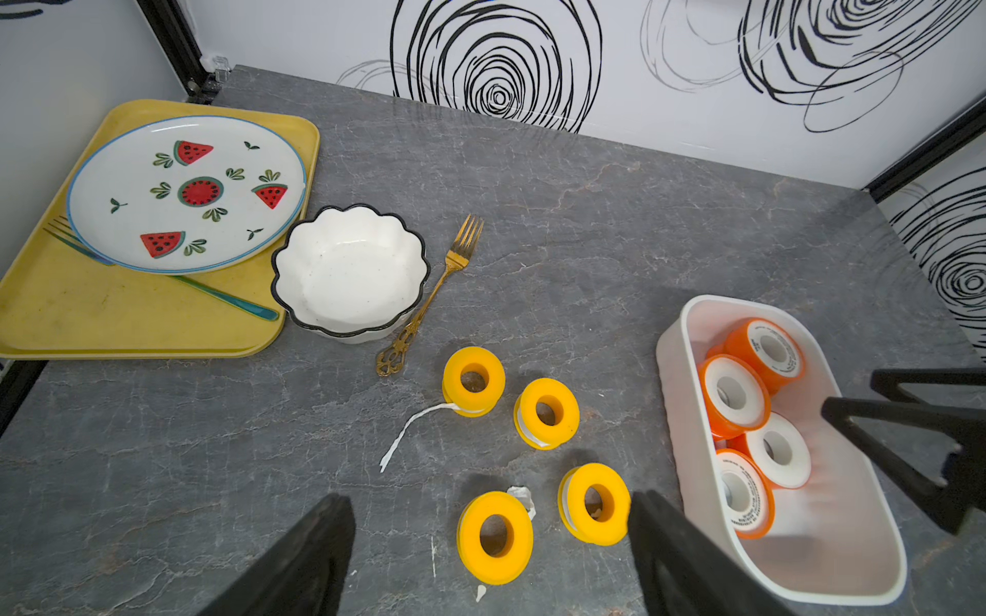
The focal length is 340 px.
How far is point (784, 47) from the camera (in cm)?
49.6
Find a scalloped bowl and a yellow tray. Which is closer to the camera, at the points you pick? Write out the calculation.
Scalloped bowl: pixel (349, 272), depth ≈ 36.2 cm
Yellow tray: pixel (106, 320), depth ≈ 30.3 cm
Comparison: 30.3 < 36.2
Answer: yellow tray
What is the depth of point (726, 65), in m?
0.513
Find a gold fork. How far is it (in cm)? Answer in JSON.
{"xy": [458, 260], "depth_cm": 40.4}
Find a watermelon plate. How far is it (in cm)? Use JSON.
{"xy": [186, 192], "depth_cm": 36.7}
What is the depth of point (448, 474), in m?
0.302
